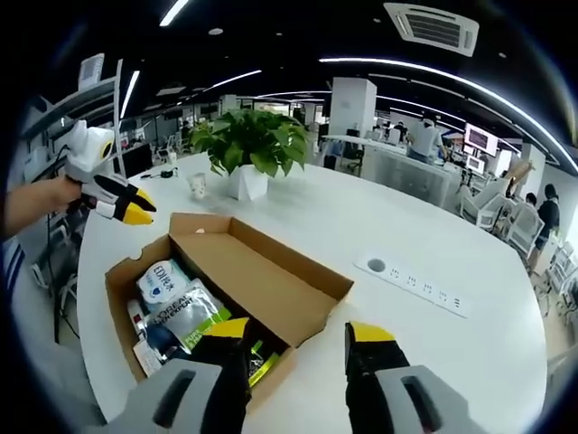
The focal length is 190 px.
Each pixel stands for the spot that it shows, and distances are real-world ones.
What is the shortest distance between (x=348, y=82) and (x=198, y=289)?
5802 mm

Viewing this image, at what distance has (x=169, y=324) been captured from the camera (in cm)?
17.5

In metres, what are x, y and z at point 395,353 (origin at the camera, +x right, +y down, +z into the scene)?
(0.043, 0.054, 0.064)

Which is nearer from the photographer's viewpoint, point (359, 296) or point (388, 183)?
point (359, 296)

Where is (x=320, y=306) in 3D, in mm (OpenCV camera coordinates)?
(32, 106, 261)

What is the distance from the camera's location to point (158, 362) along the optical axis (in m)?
0.132

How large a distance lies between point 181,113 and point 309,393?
7398 mm

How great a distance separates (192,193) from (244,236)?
38.1cm

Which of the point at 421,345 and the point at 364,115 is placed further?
the point at 364,115

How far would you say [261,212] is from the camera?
549 millimetres

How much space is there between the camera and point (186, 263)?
0.269 metres

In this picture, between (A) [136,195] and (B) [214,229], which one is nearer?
(A) [136,195]

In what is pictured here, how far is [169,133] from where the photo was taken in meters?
4.714

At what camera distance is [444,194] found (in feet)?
2.412

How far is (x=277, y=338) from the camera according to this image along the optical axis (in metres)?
0.166

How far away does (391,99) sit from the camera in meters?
4.549

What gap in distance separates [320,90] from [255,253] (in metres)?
6.249
